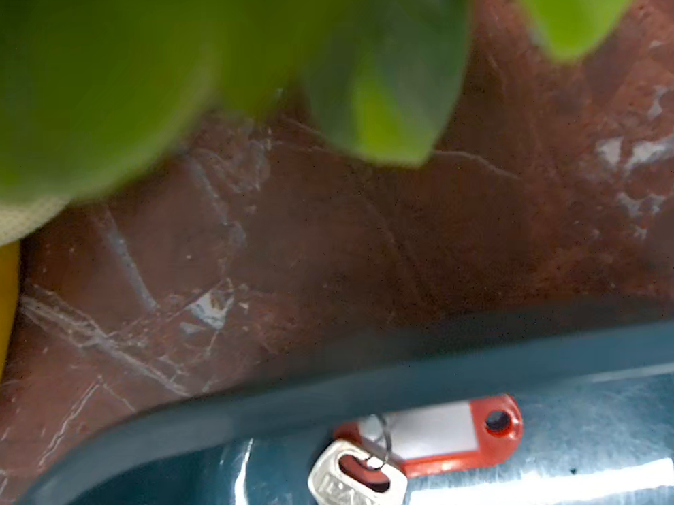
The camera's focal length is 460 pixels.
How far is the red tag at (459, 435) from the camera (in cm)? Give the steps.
Real span ≈ 4.0 cm
Opposite edges: (368, 450), (523, 426)
Apparent span = √((523 − 368)² + (450 − 426)²) = 157 px
Distance from the camera = focal length × real span / apparent span = 460 × 4.0 / 157 = 11.7 cm
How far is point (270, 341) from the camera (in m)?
0.125
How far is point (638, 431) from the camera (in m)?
0.112
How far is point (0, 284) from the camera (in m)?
0.118
